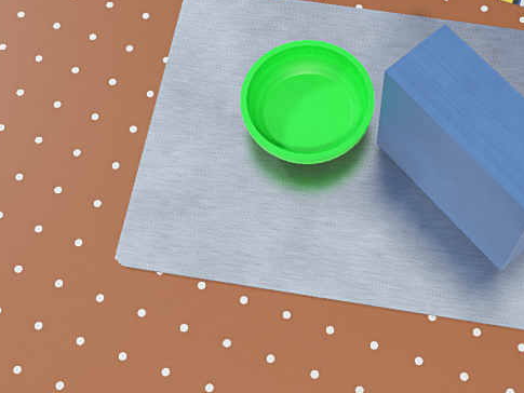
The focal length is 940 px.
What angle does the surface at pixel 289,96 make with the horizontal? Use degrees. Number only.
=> 0
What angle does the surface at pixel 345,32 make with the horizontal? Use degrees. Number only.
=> 0
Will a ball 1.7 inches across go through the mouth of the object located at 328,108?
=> Yes.
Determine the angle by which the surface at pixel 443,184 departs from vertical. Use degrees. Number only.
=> 0
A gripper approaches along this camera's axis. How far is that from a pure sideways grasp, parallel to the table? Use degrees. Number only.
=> 68
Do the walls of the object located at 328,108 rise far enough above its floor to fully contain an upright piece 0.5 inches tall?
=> Yes.
